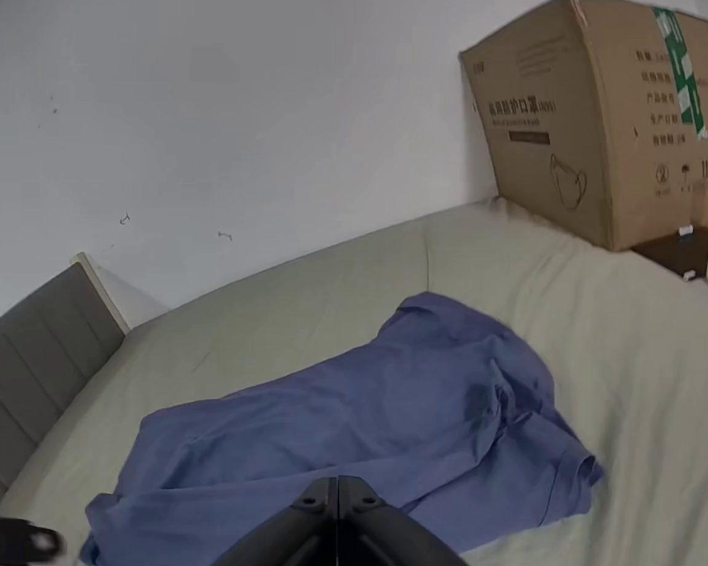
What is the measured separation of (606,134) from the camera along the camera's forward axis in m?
0.482

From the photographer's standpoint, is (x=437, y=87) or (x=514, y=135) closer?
(x=514, y=135)

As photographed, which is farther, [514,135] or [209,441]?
[514,135]

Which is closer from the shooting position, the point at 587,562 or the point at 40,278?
the point at 587,562

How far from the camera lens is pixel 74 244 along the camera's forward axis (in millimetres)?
1093

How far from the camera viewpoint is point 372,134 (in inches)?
41.01

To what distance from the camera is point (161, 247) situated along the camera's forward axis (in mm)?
1136

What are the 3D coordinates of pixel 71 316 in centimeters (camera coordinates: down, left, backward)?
(7.7, 98.3, -94.0)

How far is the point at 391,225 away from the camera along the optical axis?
1164 mm

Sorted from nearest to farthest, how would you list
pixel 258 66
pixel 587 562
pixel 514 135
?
1. pixel 587 562
2. pixel 514 135
3. pixel 258 66

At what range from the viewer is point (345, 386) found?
1.428 feet

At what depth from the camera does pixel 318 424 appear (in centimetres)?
38.7

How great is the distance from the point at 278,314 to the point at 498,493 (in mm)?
615

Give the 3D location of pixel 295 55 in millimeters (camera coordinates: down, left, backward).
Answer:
(-709, 164, -929)

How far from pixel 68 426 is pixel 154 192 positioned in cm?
80.2

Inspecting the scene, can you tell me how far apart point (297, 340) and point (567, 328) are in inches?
17.92

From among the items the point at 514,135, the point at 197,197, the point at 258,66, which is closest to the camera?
the point at 514,135

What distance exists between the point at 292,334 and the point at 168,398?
0.288 meters

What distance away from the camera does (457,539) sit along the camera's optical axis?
0.222 m

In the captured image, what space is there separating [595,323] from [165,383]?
0.810m

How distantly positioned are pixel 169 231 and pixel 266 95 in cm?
57.1

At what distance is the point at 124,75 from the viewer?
886 millimetres

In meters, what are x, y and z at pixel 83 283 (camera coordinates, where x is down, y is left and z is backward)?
(-0.038, 1.018, -1.058)
